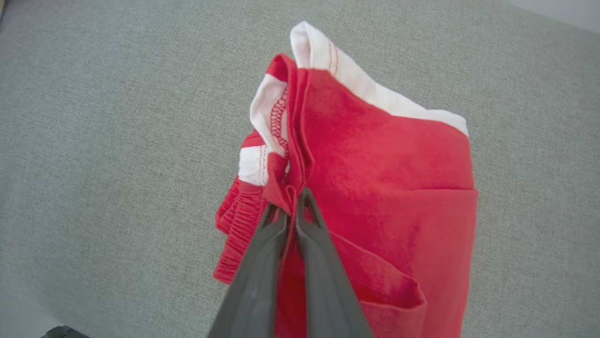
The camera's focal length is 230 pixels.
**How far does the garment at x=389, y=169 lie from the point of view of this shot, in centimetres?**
The depth is 16.3 centimetres.

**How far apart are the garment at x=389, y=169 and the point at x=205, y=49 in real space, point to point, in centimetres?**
Estimated: 18.7 centimetres.

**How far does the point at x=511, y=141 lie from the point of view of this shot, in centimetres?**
Depth: 19.0 centimetres.

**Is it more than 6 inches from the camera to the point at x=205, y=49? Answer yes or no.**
Yes.

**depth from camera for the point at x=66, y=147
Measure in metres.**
Estimated at 0.185 metres.

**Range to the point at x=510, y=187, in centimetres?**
17.9 centimetres.

